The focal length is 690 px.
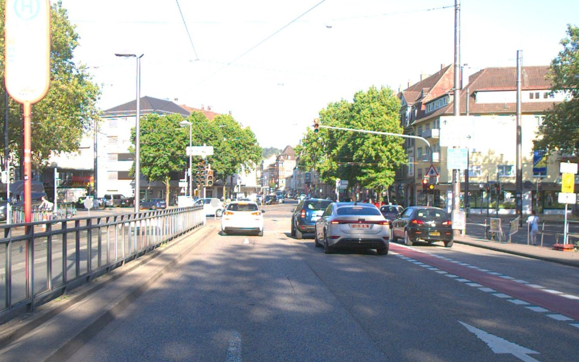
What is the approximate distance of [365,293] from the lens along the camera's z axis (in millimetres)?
11675

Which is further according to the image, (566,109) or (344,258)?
(566,109)

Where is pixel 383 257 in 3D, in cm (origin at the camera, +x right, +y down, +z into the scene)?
(263, 205, 1935)

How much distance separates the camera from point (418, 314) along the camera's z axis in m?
9.70

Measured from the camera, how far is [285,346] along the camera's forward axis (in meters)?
7.35

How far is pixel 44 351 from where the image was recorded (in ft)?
20.1

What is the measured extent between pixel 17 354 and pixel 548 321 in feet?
22.3

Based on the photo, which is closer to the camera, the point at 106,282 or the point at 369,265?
the point at 106,282

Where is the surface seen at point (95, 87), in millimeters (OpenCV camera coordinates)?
(-19317, -8869, 67860)

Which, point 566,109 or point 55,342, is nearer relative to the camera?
point 55,342

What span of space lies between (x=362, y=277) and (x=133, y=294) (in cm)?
564

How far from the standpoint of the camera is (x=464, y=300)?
11.1 meters

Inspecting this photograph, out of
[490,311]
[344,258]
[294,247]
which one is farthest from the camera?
[294,247]

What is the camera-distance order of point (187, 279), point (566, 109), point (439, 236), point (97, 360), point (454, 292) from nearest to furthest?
point (97, 360) → point (454, 292) → point (187, 279) → point (439, 236) → point (566, 109)

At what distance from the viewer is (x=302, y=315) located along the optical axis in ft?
30.8

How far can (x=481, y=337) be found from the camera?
320 inches

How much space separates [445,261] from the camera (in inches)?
723

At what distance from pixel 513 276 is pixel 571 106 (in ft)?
151

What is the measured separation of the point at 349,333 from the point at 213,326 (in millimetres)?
1648

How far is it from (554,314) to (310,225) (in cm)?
1779

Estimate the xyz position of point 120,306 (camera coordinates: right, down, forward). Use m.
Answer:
(-2.26, 1.60, 9.11)

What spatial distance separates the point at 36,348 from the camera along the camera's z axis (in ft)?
20.7

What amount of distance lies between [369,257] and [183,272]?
6.60 m
